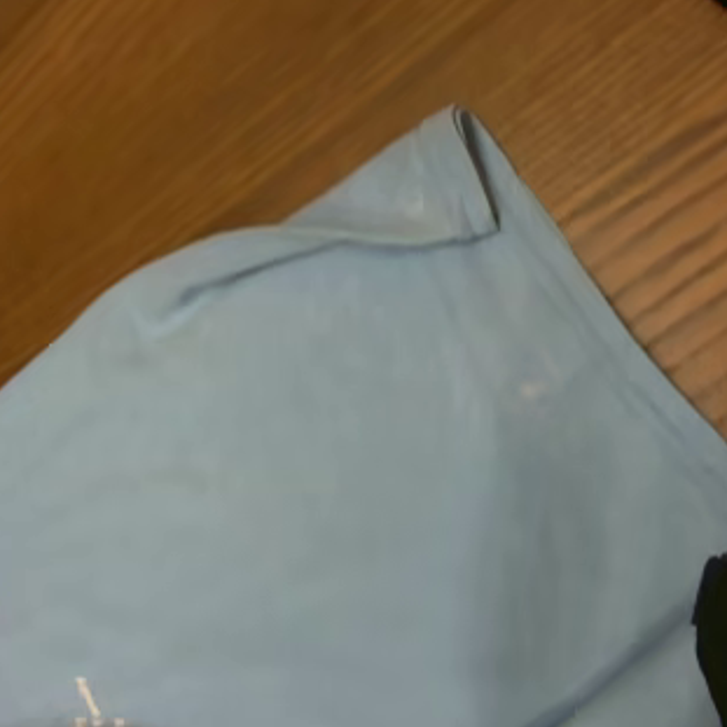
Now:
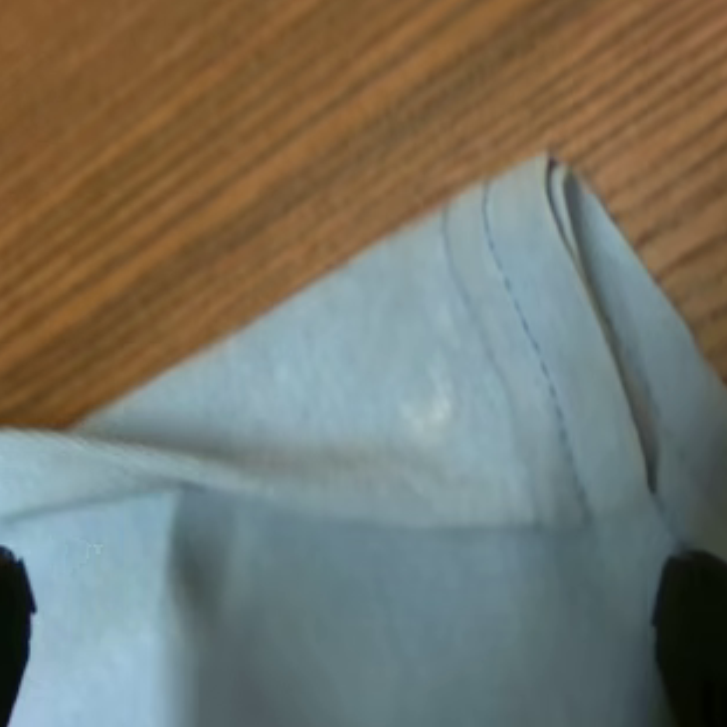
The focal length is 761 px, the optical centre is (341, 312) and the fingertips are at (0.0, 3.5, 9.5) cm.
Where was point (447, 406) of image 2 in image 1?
[422, 203]
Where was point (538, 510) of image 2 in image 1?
[456, 235]
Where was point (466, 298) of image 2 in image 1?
[426, 162]
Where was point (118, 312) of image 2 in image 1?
[263, 190]
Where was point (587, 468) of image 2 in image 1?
[474, 219]
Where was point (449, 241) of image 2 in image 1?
[418, 142]
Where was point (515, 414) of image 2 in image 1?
[447, 203]
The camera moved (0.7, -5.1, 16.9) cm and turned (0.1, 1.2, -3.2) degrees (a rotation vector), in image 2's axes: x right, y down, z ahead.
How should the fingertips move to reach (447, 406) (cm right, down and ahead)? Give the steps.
Same point in image 1: (422, 203)
Lens distortion: small
Without the rotation = (422, 203) rotated by (-0.1, -1.2, 3.2) degrees = (412, 209)
Shift in y = 209 − 406 = -197 px
Pixels from centre = 209 − 312 = -103 px
Depth = (focal length × move down − pixels from centre × move ahead) ÷ shift = (761 × (-5.1) − (-103) × 16.9) ÷ (-197) = (-3881.1 − (-1740.7)) ÷ (-197) = -2140.4 ÷ (-197) = 10.9 cm
Right of the camera = (x − centre x) × depth ÷ focal length = (447 − 341) × 10.9 ÷ 761 = 1.5 cm
Down from the camera = (y − centre y) × depth ÷ focal length = (406 − 312) × 10.9 ÷ 761 = 1.3 cm
From the fingertips = (right, down, depth) − fingertips = (1.5, 1.3, 10.9) − (0.0, 3.5, 9.5) = (1.5, -2.2, 1.4) cm
Between the fingers? no
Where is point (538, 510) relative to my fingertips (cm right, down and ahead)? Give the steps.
Same point in image 1: (456, 235)
Lens distortion: small
Without the rotation = (456, 235) rotated by (-0.1, -1.2, 3.2) degrees = (444, 243)
Shift in y = 243 − 510 = -267 px
Pixels from centre = 243 − 312 = -69 px
Depth = (focal length × move down − pixels from centre × move ahead) ÷ shift = (761 × (-5.1) − (-69) × 16.9) ÷ (-267) = (-3881.1 − (-1166.1)) ÷ (-267) = -2715 ÷ (-267) = 10.2 cm
Right of the camera = (x − centre x) × depth ÷ focal length = (538 − 341) × 10.2 ÷ 761 = 2.6 cm
Down from the camera = (y − centre y) × depth ÷ focal length = (510 − 312) × 10.2 ÷ 761 = 2.7 cm
From the fingertips = (right, down, depth) − fingertips = (2.6, 2.7, 10.2) − (0.0, 3.5, 9.5) = (2.6, -0.8, 0.7) cm
Between the fingers? maybe
